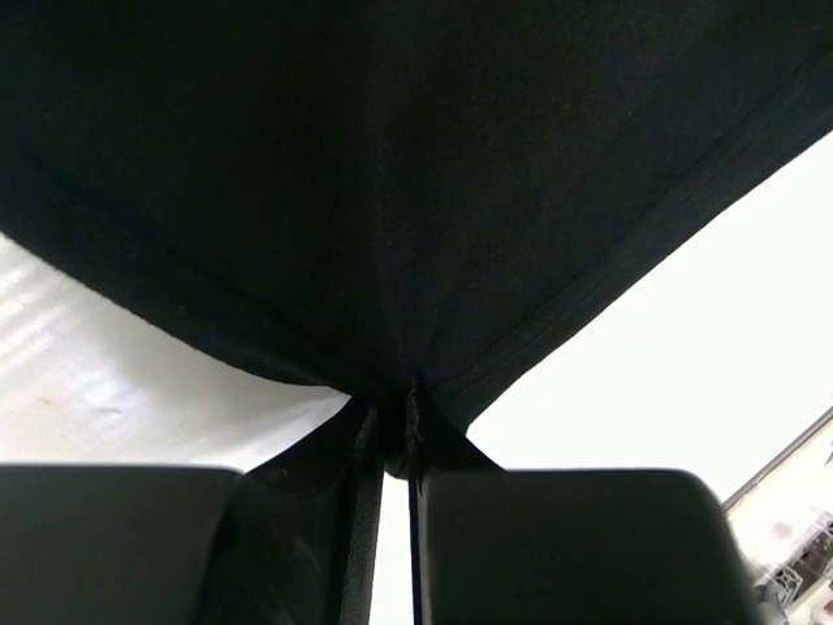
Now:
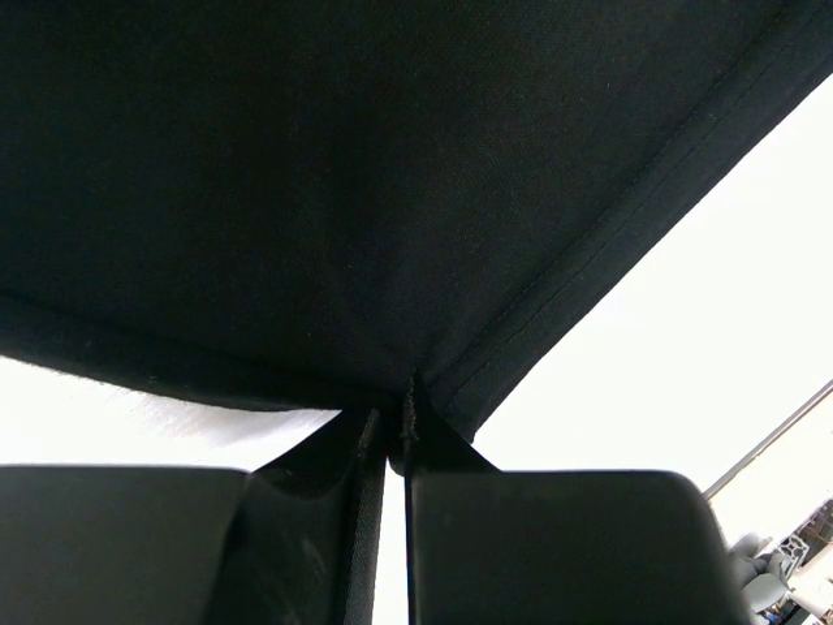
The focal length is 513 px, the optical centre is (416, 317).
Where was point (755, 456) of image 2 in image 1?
[758, 482]
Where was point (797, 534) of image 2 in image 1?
[790, 566]
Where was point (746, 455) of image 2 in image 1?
[750, 480]
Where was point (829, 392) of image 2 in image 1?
[829, 420]
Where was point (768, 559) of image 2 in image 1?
[764, 589]
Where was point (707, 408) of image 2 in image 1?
[718, 430]
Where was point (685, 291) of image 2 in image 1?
[708, 318]
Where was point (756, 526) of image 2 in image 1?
[758, 549]
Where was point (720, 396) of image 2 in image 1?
[731, 420]
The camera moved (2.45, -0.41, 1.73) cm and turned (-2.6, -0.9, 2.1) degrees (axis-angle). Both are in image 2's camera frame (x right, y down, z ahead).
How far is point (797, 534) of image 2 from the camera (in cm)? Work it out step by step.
Same point in image 1: (790, 566)
Lens distortion: small
Corrected for the turn = (790, 566) rotated by (2.6, 0.9, -2.1) degrees = (803, 527)
Disparity in y = 527 - 534 = -7 px, too small to triangulate
Estimated depth: about 80.7 cm
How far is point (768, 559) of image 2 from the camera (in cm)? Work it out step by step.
Same point in image 1: (764, 589)
Lens distortion: small
Corrected for the turn = (764, 589) rotated by (2.6, 0.9, -2.1) degrees = (777, 550)
Disparity in x = 777 - 768 = 9 px, too small to triangulate
Estimated depth: about 65.9 cm
